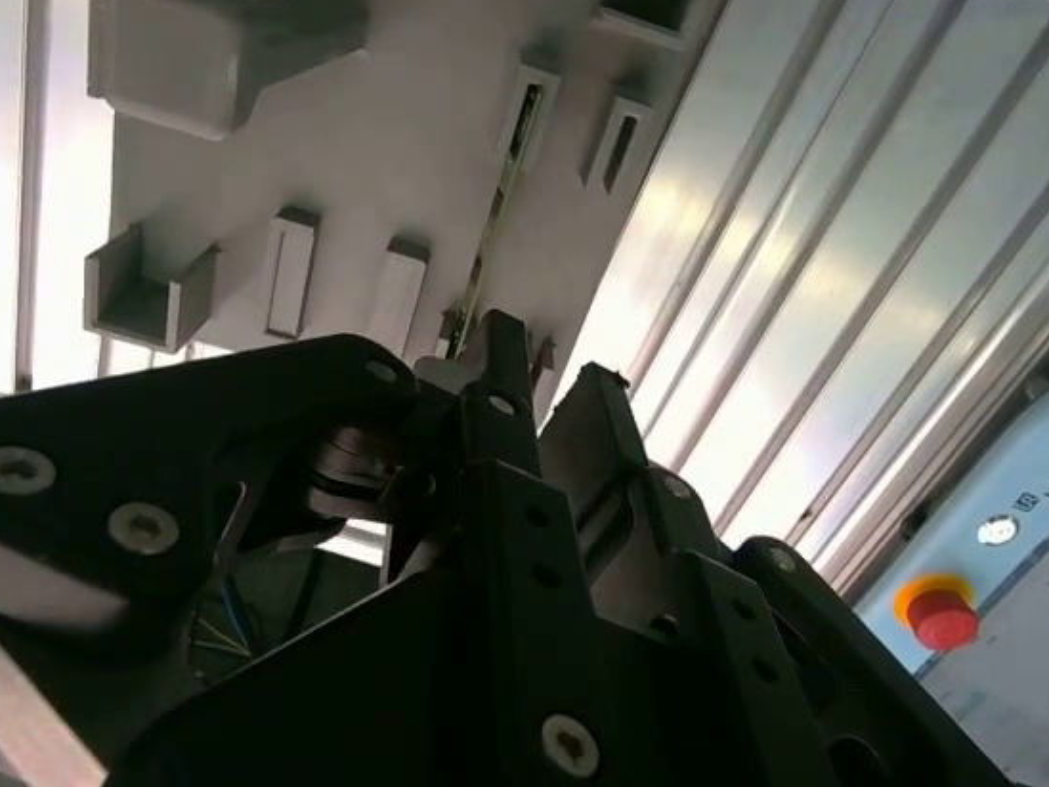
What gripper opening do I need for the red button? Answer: ~2.7 cm
